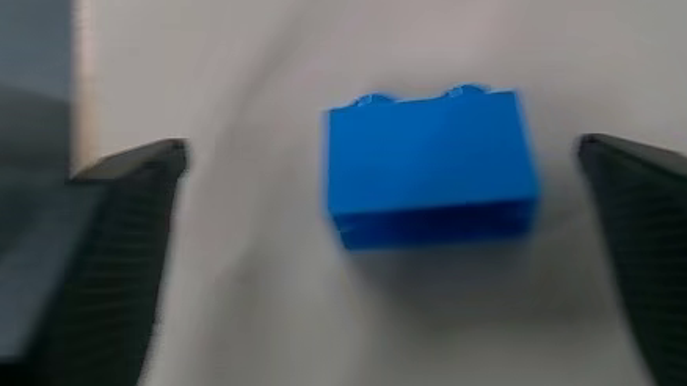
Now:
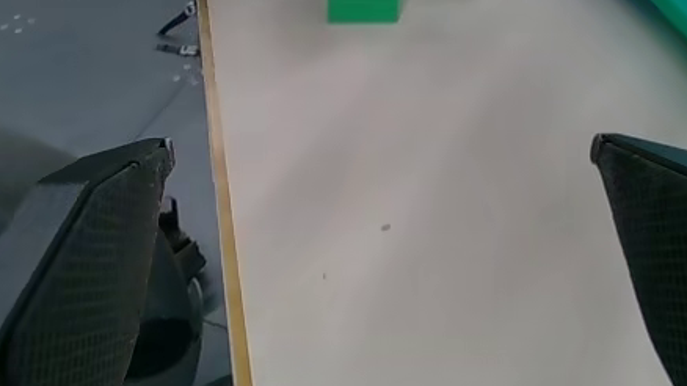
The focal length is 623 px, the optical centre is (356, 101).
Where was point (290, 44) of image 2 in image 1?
out of view
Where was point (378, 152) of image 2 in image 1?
[345, 33]
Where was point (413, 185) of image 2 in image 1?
[404, 81]
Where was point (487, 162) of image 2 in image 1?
[530, 21]
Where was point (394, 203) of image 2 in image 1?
hidden
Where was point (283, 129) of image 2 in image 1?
[193, 19]
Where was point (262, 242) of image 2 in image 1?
hidden
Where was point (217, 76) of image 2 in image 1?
out of view
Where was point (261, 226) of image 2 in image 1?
hidden
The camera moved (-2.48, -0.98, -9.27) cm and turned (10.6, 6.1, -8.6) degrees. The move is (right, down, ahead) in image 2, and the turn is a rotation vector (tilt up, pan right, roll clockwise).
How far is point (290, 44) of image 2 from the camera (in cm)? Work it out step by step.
Same point in image 1: out of view, so can't triangulate
Estimated depth ≈ 27.3 cm
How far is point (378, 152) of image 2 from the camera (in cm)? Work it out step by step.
Same point in image 1: (345, 33)
Lens distortion: small
With the camera's turn undone = (345, 33) rotated by (-10.6, -6.1, 8.6) degrees = (280, 142)
Parallax in x = 280 - 378 = -98 px
Pixels from centre = 280 - 356 = -76 px
Depth = (focal length · move right - pixels from centre · move ahead) / parallax = (623 · (-2.48) - (-76) · (-9.27)) / (-98) = (-1545.04 - 704.52) / (-98) = -2249.56 / (-98) = 23.0 cm
